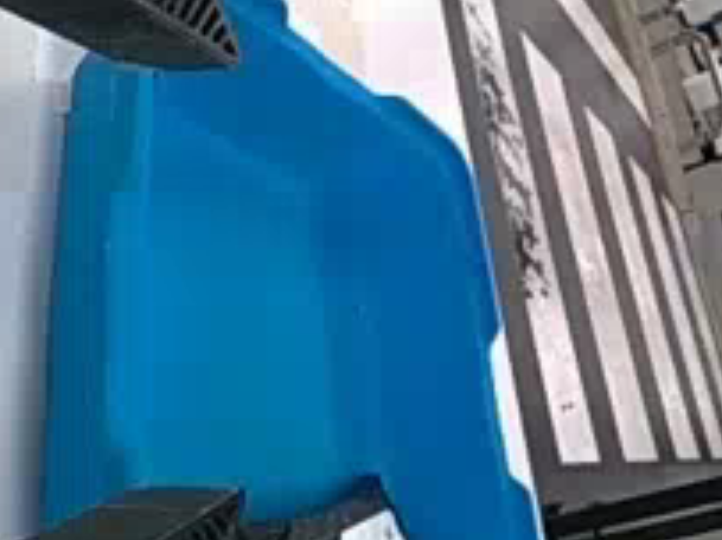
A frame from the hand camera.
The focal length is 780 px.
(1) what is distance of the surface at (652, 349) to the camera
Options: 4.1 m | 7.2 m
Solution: 4.1 m
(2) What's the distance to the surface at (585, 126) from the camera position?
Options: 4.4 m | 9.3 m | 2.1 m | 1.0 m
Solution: 4.4 m
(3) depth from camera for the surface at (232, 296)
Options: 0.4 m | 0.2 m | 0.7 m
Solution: 0.4 m
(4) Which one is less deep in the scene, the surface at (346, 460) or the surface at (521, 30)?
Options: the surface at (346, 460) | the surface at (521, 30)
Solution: the surface at (346, 460)
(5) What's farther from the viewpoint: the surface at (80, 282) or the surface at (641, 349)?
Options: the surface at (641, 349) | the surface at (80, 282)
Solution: the surface at (641, 349)
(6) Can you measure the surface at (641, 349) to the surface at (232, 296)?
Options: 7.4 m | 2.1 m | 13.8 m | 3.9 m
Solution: 3.9 m
